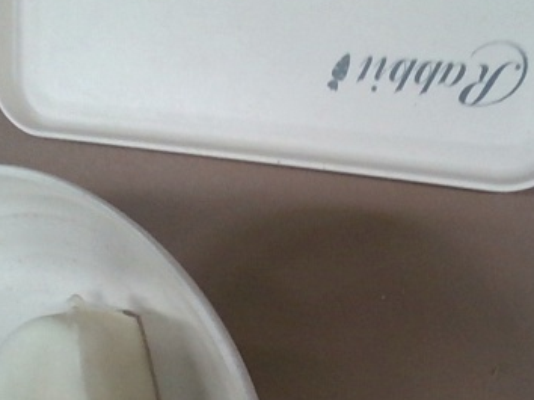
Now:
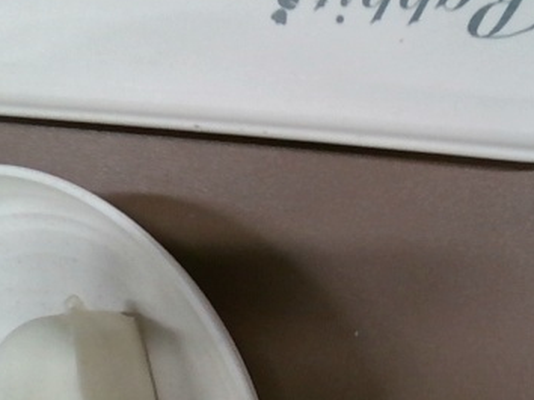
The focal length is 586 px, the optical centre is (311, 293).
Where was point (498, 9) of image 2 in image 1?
[479, 87]
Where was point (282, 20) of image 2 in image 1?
[335, 87]
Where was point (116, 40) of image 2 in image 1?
[218, 96]
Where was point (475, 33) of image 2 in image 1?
[464, 102]
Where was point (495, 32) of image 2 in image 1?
[476, 102]
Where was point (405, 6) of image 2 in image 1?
[417, 82]
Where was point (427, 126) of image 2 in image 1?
[431, 163]
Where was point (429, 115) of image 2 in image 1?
[432, 156]
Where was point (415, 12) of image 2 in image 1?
[424, 86]
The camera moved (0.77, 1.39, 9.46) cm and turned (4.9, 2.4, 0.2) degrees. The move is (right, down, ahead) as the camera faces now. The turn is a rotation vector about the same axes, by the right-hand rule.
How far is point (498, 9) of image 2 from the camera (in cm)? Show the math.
Match in image 1: (479, 87)
Lens distortion: small
With the camera's turn undone = (479, 87) rotated by (-4.9, -2.4, -0.2) degrees = (448, 143)
Parallax in y = 143 - 9 = 134 px
Pixels from centre = 143 - 293 = -150 px
Depth = (focal length * move down - pixels from centre * move ahead) / parallax = (586 * 1.39 - (-150) * 9.46) / 134 = (814.54 - (-1419)) / 134 = 2233.54 / 134 = 16.7 cm
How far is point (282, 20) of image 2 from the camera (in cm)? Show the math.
Match in image 1: (335, 87)
Lens distortion: small
With the camera's turn undone = (335, 87) rotated by (-4.9, -2.4, -0.2) degrees = (310, 142)
Parallax in y = 142 - 20 = 122 px
Pixels from centre = 142 - 293 = -151 px
Depth = (focal length * move down - pixels from centre * move ahead) / parallax = (586 * 1.39 - (-151) * 9.46) / 122 = (814.54 - (-1428.46)) / 122 = 2243 / 122 = 18.4 cm
